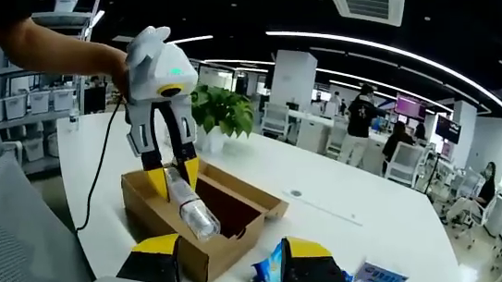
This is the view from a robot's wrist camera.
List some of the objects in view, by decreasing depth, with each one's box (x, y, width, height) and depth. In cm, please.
1. white office chair: [261, 103, 28, 36]; 350.1 cm
2. white office chair: [324, 116, 24, 43]; 286.2 cm
3. green potted plant: [191, 85, 62, 68]; 79.4 cm

